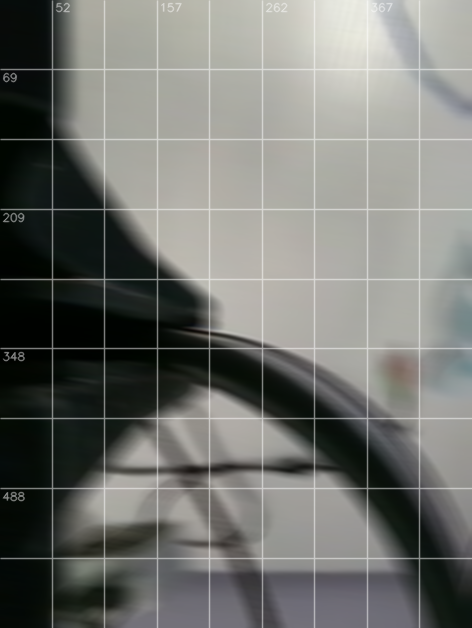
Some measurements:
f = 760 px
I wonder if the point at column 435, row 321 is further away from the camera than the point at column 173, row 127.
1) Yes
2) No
1

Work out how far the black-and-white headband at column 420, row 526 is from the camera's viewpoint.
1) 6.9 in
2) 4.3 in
2

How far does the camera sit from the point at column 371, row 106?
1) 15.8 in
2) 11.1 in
1

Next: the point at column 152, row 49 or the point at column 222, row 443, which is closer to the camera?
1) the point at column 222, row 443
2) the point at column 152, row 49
2

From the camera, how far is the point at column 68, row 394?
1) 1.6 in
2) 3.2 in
2

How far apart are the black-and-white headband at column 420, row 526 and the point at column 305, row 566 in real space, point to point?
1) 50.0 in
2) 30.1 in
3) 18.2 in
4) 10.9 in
2

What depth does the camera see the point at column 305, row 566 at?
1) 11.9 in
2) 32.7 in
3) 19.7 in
2

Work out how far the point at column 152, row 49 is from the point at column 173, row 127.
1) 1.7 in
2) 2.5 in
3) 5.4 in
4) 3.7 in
1

